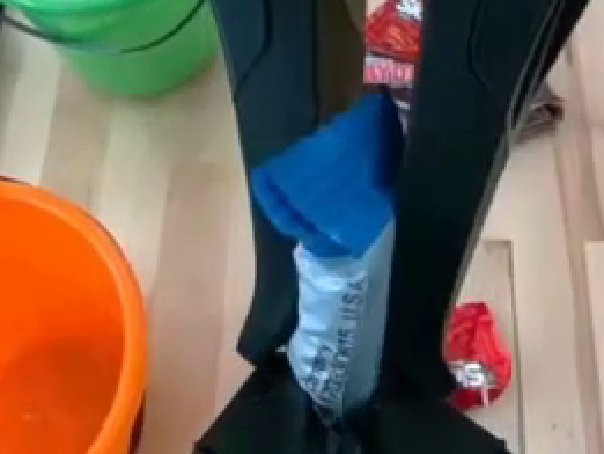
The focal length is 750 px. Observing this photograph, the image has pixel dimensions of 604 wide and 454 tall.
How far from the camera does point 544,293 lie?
455 millimetres

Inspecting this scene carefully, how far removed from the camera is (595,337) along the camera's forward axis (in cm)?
44.4

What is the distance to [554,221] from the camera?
0.474 m

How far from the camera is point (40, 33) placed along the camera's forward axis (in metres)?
0.431

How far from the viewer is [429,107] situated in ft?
0.291

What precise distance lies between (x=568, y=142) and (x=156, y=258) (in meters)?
0.275

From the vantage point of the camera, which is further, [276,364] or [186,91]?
[186,91]

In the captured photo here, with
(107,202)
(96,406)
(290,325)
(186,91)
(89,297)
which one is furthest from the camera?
(186,91)

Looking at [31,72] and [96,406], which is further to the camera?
[31,72]

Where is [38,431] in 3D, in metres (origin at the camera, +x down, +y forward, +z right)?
(0.118, 0.418, -0.152)

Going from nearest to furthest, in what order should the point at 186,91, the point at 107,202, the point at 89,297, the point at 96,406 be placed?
1. the point at 89,297
2. the point at 96,406
3. the point at 107,202
4. the point at 186,91

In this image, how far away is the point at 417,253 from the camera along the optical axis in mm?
91

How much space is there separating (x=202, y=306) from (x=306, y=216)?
15.00 inches

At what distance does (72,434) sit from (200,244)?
138 millimetres

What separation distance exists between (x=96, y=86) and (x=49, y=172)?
0.066m

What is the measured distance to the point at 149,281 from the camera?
46.4 centimetres

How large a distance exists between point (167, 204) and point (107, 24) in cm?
12.7

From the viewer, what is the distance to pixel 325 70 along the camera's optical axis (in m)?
0.097

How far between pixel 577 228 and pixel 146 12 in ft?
0.938

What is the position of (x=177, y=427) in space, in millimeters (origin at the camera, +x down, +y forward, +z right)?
(116, 427, -73)

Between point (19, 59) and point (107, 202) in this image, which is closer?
point (107, 202)

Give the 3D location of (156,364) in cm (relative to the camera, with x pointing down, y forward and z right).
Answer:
(8.3, 44.3, -8.8)

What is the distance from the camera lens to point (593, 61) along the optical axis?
52.1cm
